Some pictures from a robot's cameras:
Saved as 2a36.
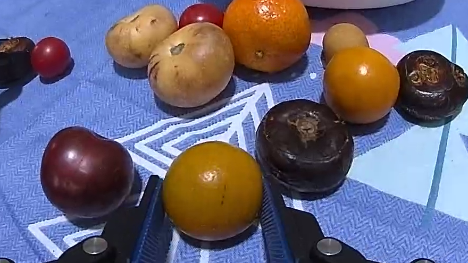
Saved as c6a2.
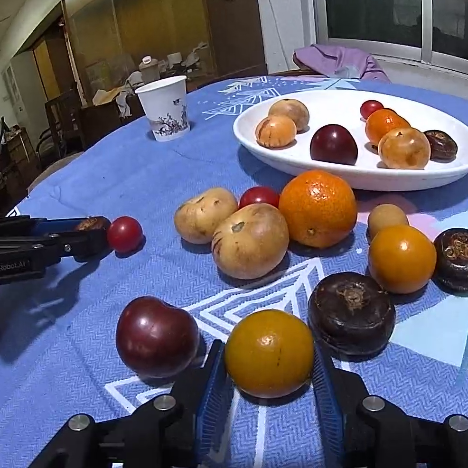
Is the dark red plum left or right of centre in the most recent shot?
left
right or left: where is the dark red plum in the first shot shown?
left
